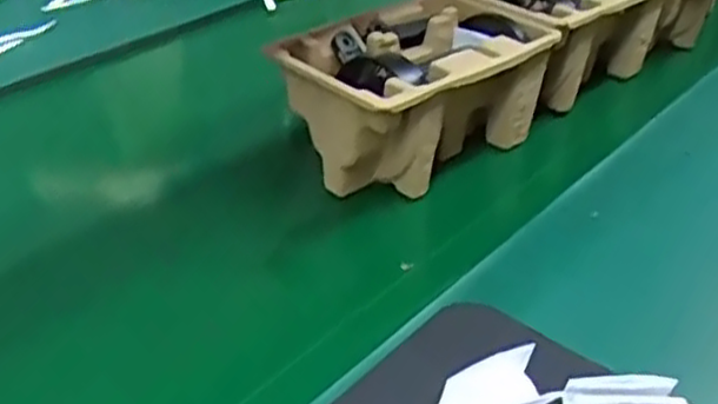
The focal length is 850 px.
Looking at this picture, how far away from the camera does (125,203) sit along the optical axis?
1.553 meters

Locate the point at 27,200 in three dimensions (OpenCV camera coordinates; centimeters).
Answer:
(-59.2, -0.2, 151.0)

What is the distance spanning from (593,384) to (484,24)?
0.397m

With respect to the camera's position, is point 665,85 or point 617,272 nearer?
point 617,272

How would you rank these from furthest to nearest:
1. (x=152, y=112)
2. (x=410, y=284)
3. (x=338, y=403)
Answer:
(x=152, y=112)
(x=410, y=284)
(x=338, y=403)

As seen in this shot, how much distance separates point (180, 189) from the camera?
1.544 m

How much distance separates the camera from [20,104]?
1340 mm

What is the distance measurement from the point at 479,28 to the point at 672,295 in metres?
0.297

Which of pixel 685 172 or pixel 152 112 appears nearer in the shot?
pixel 685 172

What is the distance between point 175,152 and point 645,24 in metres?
0.861

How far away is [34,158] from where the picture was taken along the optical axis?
56.91 inches

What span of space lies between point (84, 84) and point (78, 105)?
0.179ft

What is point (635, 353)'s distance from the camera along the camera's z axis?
0.588m

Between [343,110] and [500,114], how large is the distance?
0.177 meters

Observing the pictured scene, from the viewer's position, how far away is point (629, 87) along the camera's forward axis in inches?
37.55

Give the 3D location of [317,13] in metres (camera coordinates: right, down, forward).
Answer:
(-0.055, -0.250, 1.122)

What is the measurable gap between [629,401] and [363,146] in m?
0.278

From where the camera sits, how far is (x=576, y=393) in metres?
0.474

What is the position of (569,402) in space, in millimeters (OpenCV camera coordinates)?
(119, 113, 479)

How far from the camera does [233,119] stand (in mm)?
1375

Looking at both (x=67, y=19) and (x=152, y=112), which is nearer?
(x=67, y=19)

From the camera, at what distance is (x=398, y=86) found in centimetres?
62.4

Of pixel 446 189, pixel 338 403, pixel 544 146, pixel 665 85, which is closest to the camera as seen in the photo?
pixel 338 403
